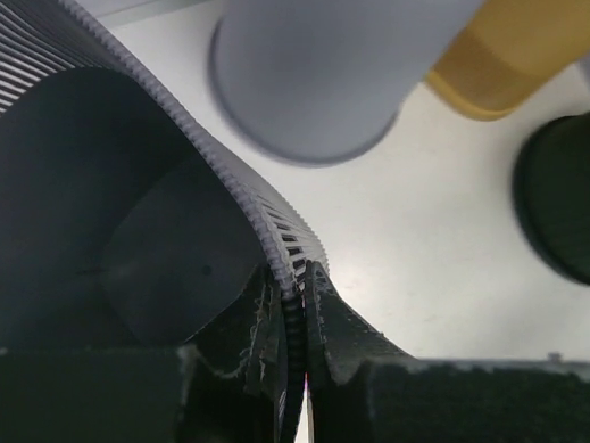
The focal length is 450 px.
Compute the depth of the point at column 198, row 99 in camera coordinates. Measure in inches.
20.1
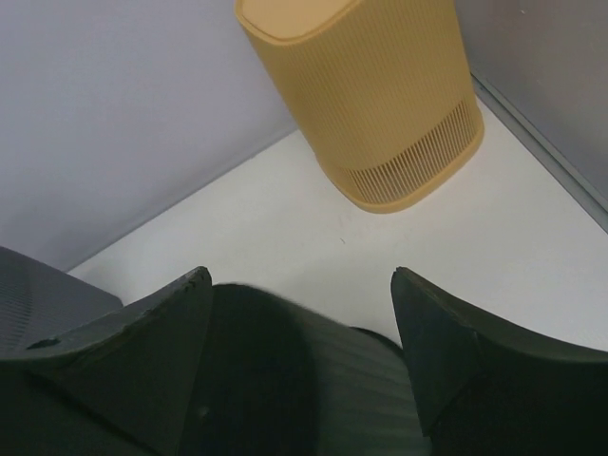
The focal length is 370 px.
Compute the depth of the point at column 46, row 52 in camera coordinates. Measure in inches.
21.7
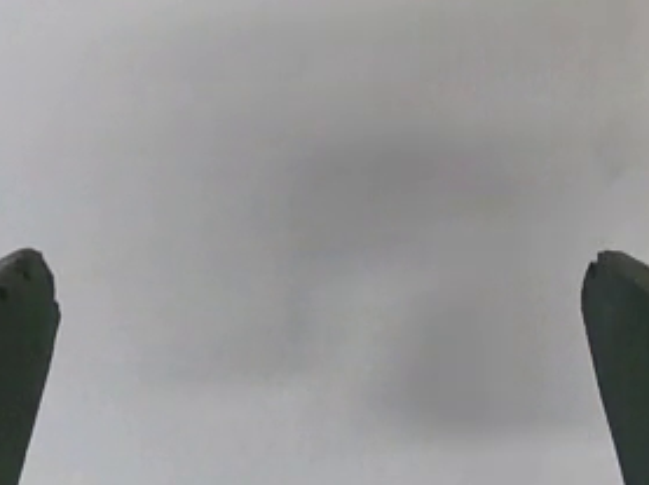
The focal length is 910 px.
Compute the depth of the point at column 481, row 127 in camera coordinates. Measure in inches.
10.7
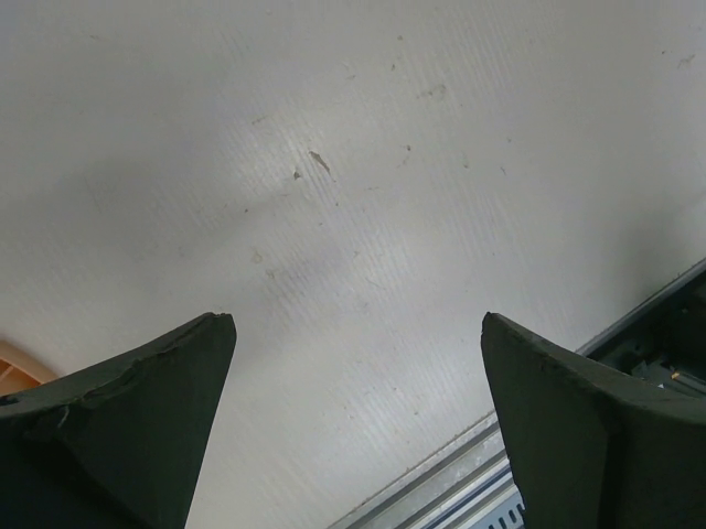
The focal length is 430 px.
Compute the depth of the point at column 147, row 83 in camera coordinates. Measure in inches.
8.5
